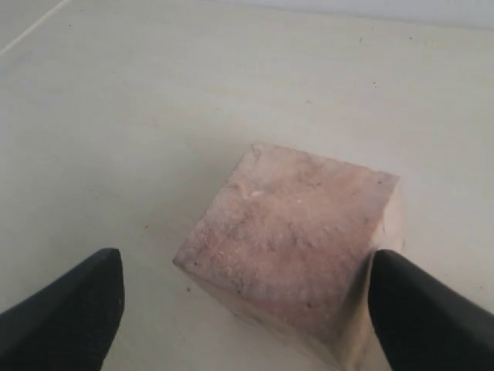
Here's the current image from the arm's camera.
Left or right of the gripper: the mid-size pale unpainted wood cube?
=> right
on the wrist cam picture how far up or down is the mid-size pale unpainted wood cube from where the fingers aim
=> up: 7 mm
